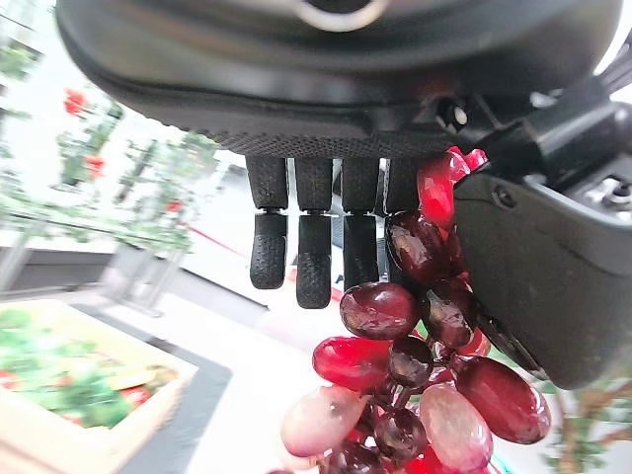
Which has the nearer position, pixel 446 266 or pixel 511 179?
pixel 511 179

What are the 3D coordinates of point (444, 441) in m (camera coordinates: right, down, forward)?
(0.031, 0.053, 0.083)

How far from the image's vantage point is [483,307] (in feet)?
0.276

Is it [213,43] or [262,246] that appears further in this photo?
[262,246]

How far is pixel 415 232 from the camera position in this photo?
0.315 ft

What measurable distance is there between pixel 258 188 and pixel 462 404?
10.8 cm

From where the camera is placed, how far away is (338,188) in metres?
0.160

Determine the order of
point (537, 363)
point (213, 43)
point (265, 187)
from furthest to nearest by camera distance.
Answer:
1. point (265, 187)
2. point (537, 363)
3. point (213, 43)

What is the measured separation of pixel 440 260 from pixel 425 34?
63 millimetres

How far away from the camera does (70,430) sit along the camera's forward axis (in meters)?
0.429

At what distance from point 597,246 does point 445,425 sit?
0.200 ft

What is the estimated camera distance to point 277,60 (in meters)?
0.048

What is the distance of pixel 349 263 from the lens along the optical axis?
0.441 feet

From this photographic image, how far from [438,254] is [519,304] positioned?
1.07 inches

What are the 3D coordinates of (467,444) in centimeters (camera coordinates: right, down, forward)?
(3.6, 5.2, 8.0)

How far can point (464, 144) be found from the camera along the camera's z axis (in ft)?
0.207

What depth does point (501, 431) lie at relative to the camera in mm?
83

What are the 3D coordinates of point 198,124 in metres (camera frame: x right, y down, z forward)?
(-0.028, -0.026, 0.063)

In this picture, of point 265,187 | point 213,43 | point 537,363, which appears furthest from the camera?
point 265,187

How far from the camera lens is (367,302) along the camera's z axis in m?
0.092

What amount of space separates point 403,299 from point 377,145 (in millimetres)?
46

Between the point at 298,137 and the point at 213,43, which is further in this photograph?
the point at 298,137

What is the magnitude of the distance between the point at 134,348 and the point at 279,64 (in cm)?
91.6
